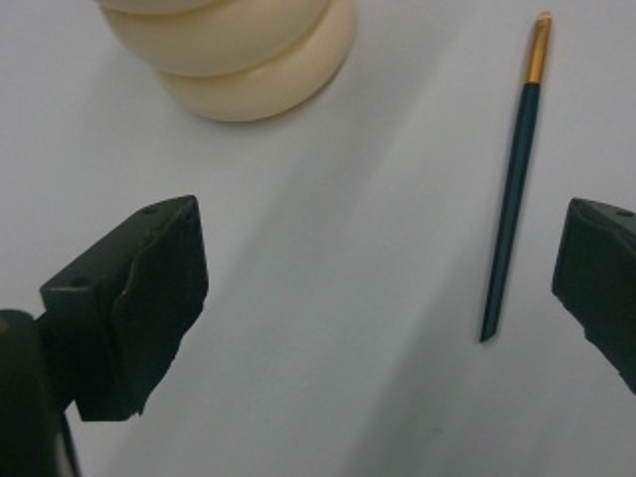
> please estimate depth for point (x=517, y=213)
6 in.
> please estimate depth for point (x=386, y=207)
7 in.
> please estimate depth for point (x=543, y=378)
6 in.
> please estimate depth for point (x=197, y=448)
7 in.
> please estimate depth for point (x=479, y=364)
6 in.
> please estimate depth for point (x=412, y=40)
8 in.
